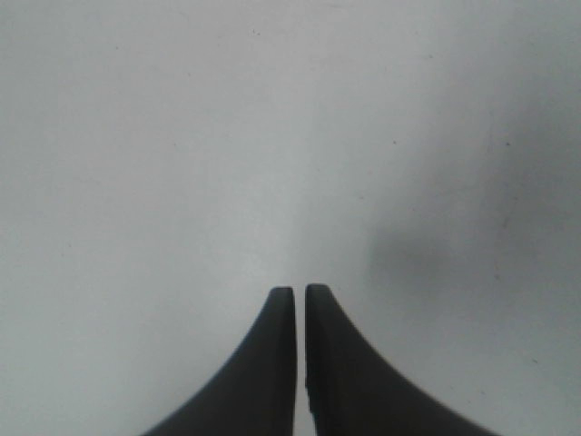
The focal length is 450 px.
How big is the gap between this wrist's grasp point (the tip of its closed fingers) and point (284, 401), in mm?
52

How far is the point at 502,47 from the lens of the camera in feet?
0.569

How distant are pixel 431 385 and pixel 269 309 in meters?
0.112

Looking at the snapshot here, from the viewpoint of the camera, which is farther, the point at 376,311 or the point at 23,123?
the point at 23,123

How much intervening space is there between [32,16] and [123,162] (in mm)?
82

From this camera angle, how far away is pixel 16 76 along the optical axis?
216 millimetres

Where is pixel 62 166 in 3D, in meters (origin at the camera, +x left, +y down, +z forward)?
(0.106, -0.016, 0.212)

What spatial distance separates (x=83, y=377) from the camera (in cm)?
21.5

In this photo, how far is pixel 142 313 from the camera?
206 mm

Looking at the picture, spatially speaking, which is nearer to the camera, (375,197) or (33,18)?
(375,197)

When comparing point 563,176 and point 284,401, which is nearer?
point 284,401

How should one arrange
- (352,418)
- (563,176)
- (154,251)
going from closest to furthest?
(352,418), (563,176), (154,251)

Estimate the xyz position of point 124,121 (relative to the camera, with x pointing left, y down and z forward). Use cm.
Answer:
(7.5, -3.6, 20.5)

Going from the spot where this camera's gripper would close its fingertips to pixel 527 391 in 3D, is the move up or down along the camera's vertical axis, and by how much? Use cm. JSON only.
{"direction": "down", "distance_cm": 4.2}

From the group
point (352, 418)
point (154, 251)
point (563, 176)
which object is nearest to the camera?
point (352, 418)

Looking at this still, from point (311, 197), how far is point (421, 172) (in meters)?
0.045

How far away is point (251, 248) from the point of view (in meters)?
0.193

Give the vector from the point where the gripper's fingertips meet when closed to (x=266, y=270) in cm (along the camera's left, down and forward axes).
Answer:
(1.1, -0.2, 7.2)

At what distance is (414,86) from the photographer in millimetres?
180

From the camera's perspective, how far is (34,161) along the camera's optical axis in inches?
8.46

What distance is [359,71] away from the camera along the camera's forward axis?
0.184m

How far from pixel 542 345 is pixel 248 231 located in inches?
4.83

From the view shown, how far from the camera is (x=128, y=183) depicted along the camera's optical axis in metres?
0.205

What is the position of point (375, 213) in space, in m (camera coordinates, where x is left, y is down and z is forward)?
(-0.034, 0.005, 0.184)

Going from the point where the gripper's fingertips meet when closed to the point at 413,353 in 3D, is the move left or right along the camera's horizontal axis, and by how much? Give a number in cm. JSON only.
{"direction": "right", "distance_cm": 4.9}

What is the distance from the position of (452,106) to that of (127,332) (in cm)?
17.1
